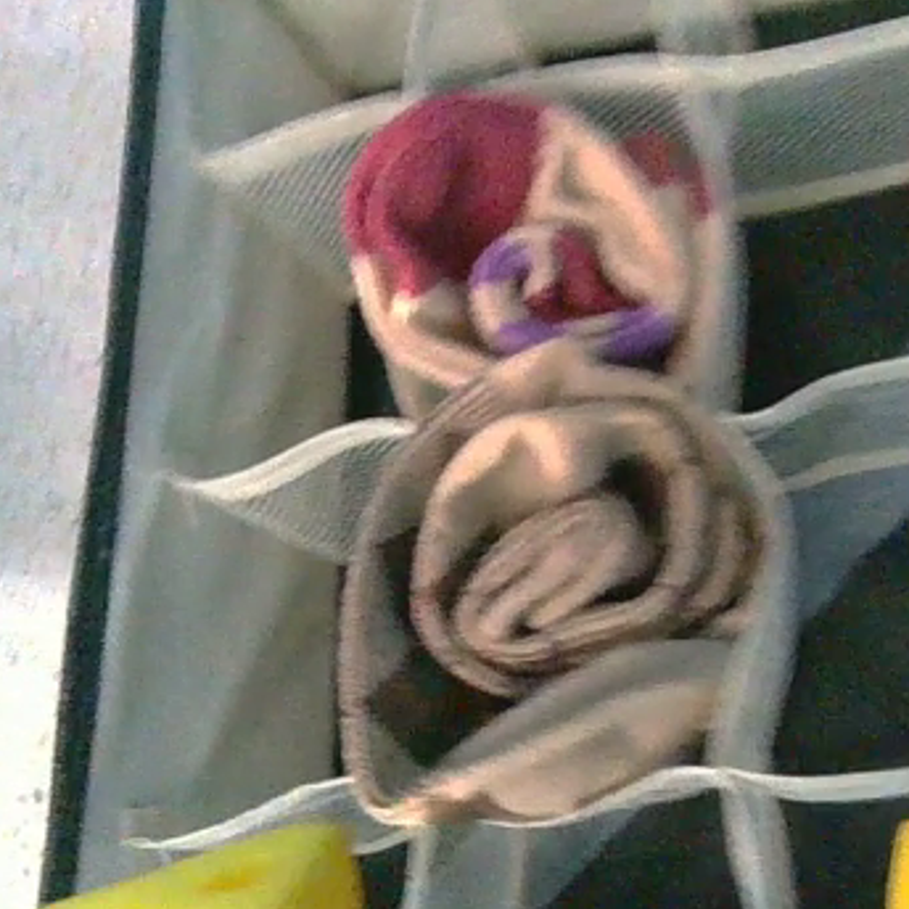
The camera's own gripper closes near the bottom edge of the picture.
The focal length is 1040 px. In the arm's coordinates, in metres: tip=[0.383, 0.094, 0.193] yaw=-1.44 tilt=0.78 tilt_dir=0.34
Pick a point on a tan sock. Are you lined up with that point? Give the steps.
Tan sock: at (566, 574)
Where the gripper would land if lowered straight down: (768, 831)
Gap right in the image ≈ -0.031 m
Gap up in the image ≈ 0.049 m
Image right, in the arm's axes = (cos(yaw), sin(yaw)) = (cos(-1.44), sin(-1.44)) = (0.130, -0.991)
Image up, in the arm's axes = (-sin(yaw), cos(yaw)) = (0.991, 0.130)
Move = gap right · image right + gap up · image up = -0.031 · (0.130, -0.991) + 0.049 · (0.991, 0.130) = (0.045, 0.037) m
Goal = tip + move = (0.383, 0.094) + (0.045, 0.037) = (0.428, 0.131) m
Distance to move = √(0.045² + 0.037²) = 0.058 m
Lined up (within 0.02 m)? 0.058 ≥ 0.02, so no
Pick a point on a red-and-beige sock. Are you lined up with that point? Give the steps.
Red-and-beige sock: at (513, 204)
Where the gripper would land if lowered straight down: (768, 831)
Gap right in the image ≈ -0.041 m
Gap up in the image ≈ 0.131 m
Image right, in the arm's axes = (cos(yaw), sin(yaw)) = (cos(-1.44), sin(-1.44)) = (0.130, -0.991)
Image up, in the arm's axes = (-sin(yaw), cos(yaw)) = (0.991, 0.130)
Move = gap right · image right + gap up · image up = -0.041 · (0.130, -0.991) + 0.131 · (0.991, 0.130) = (0.124, 0.058) m
Goal = tip + move = (0.383, 0.094) + (0.124, 0.058) = (0.507, 0.152) m
Distance to move = √(0.124² + 0.058²) = 0.137 m
Lined up (within 0.02 m)? 0.137 ≥ 0.02, so no
